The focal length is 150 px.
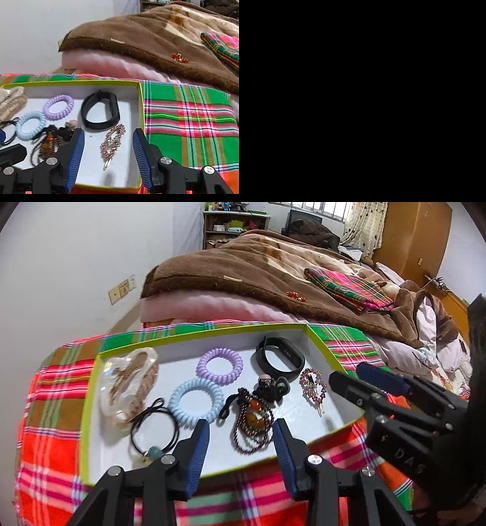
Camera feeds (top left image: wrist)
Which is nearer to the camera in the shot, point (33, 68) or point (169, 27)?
point (169, 27)

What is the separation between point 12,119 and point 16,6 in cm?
86.3

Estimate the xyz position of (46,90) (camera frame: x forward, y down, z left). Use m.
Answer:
(0.242, -0.011, 0.129)

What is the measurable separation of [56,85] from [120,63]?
184mm

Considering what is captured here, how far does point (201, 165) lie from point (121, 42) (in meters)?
0.335

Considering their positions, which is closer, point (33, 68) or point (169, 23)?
point (169, 23)

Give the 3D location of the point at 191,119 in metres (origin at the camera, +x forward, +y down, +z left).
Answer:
(0.201, 0.034, -0.107)

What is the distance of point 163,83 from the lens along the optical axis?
0.870 ft

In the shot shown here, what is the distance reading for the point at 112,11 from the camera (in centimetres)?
145.7

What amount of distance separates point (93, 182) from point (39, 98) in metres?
0.186

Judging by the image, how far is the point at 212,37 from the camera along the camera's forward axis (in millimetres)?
481

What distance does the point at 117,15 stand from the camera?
156.3 cm

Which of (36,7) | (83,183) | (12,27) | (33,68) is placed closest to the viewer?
(83,183)

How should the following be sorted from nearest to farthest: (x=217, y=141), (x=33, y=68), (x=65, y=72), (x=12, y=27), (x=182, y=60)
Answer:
(x=217, y=141) < (x=182, y=60) < (x=65, y=72) < (x=12, y=27) < (x=33, y=68)

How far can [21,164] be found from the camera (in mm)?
152

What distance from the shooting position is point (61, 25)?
3.300ft

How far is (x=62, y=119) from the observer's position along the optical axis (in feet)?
0.689

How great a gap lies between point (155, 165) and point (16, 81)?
0.353 metres

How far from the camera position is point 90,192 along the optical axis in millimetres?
134

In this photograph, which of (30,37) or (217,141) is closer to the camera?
(217,141)

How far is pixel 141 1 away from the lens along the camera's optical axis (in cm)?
186.7

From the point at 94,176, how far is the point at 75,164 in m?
0.078

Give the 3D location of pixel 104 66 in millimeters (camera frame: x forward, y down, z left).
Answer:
(382, -79, 39)
